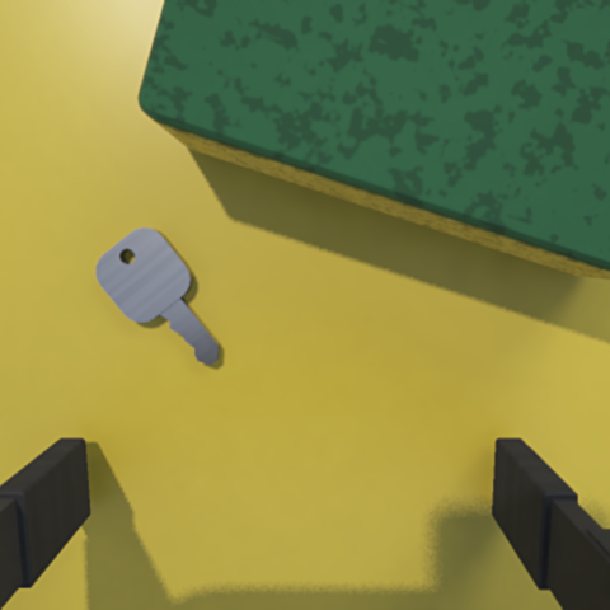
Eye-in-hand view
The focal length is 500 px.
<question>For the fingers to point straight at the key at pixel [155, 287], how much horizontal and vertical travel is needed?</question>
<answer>left: 3.4 centimetres, up: 5.0 centimetres</answer>
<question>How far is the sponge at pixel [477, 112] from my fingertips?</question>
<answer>9.8 centimetres</answer>
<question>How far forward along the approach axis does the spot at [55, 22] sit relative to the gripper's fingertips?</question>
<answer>0.8 centimetres</answer>
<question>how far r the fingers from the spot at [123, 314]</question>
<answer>6.2 centimetres</answer>
